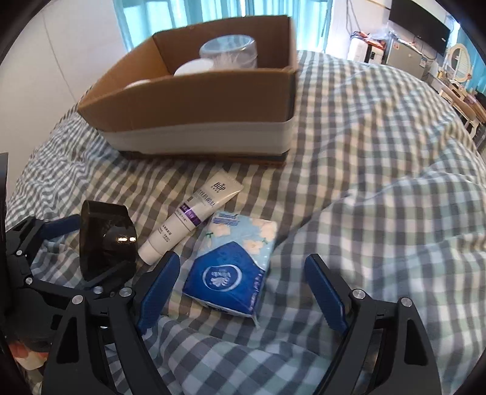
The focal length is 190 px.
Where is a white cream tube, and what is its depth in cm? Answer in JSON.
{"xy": [191, 209], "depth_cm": 16.4}
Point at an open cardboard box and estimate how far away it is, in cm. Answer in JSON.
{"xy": [197, 100], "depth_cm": 11.5}
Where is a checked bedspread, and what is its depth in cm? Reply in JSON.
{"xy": [379, 182], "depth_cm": 14.3}
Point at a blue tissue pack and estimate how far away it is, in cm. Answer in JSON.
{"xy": [234, 267], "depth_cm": 11.9}
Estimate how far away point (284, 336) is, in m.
0.102
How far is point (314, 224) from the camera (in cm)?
14.2
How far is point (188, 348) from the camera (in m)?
0.084
